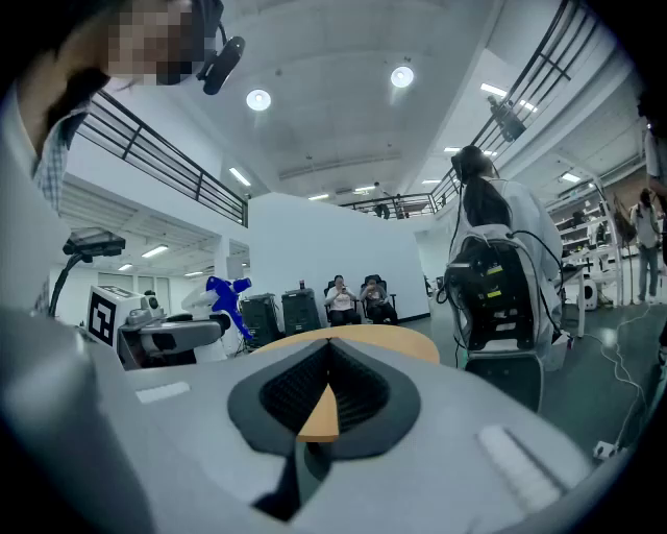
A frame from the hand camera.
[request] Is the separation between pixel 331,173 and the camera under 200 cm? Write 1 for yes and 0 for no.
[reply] 0
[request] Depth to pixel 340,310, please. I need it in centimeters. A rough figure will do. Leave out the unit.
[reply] 241
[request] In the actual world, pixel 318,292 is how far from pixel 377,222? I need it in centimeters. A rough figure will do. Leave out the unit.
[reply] 175
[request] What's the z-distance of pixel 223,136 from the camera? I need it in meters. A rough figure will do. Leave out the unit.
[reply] 2.54
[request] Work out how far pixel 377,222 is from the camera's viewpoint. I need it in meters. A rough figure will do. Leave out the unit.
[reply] 2.96
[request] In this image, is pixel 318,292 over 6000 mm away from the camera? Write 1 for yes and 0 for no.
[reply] 0
